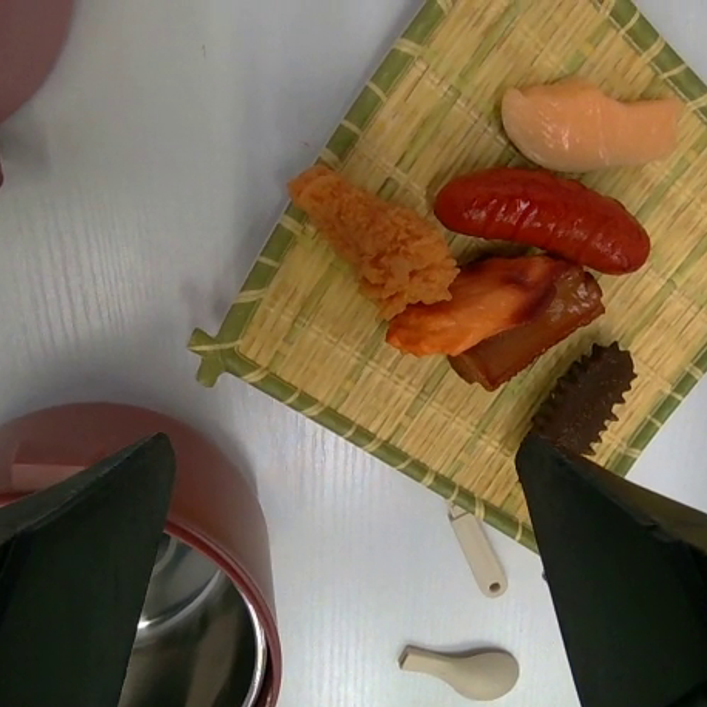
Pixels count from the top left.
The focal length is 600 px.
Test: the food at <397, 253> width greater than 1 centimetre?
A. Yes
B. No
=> A
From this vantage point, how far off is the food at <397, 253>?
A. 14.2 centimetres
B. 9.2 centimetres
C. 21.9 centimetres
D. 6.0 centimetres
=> C
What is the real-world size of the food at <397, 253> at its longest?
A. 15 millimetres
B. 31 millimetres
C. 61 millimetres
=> C
